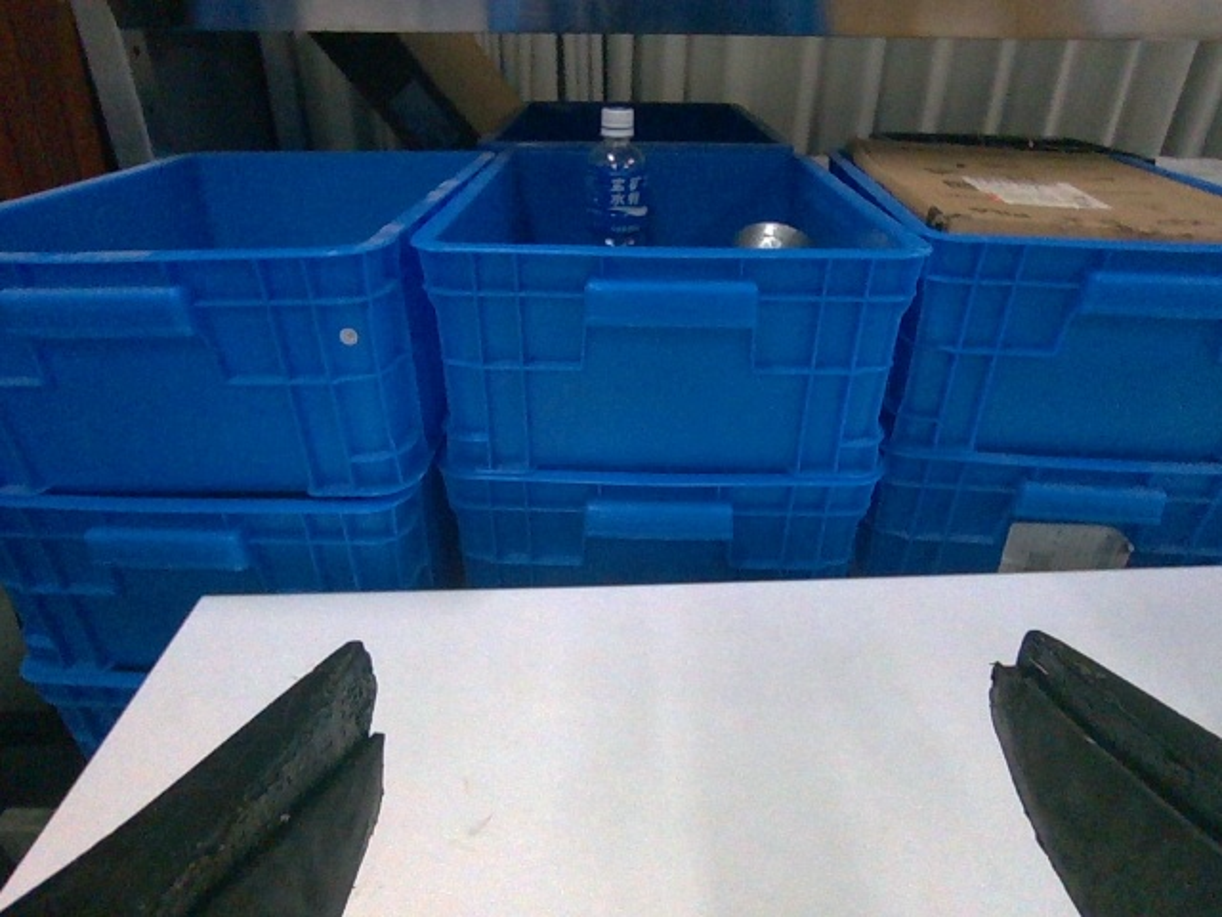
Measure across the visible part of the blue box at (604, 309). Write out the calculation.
True span ≈ 28.6 cm
Endpoints: (438, 309), (904, 309)
Apparent span = 904 - 438 = 466 px
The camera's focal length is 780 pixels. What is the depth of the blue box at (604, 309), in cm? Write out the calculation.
Distance from the camera = focal length × true span / apparent span = 780 × 28.6 / 466 = 47.9 cm
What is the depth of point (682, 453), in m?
0.53
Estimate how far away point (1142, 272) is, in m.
0.49
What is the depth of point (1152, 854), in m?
0.08
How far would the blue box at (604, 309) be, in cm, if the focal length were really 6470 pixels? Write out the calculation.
Distance from the camera = focal length × true span / apparent span = 6470 × 28.6 / 466 = 397.1 cm
